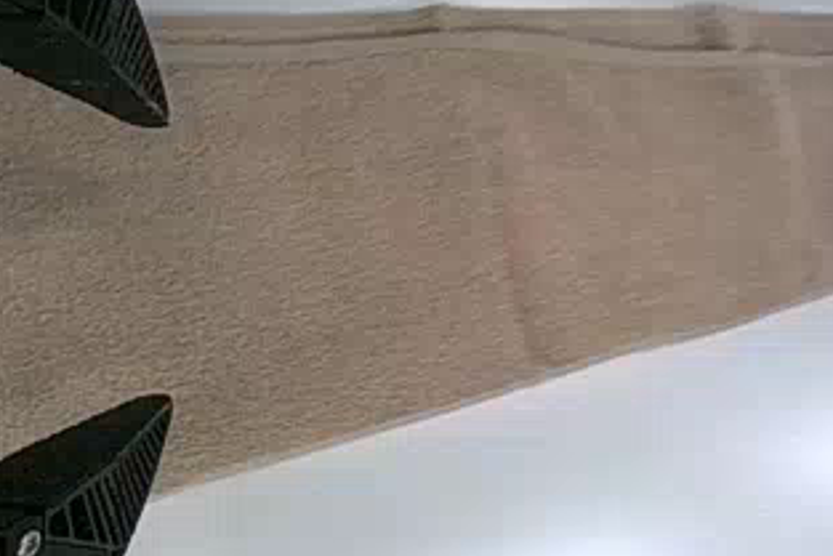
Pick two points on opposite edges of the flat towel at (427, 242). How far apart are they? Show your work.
Real size ≈ 17.8 cm
Endpoints: (421, 9), (433, 410)
Apparent size = √((433 − 421)² + (410 − 9)²) = 401 px
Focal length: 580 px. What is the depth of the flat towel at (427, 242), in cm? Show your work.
Depth = focal length × real size / apparent size = 580 × 17.8 / 401 = 25.7 cm
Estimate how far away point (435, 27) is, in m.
0.264
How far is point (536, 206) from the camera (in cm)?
27.1
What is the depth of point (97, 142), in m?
0.199
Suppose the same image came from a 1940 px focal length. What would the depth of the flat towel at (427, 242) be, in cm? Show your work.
Depth = focal length × real size / apparent size = 1940 × 17.8 / 401 = 86.1 cm
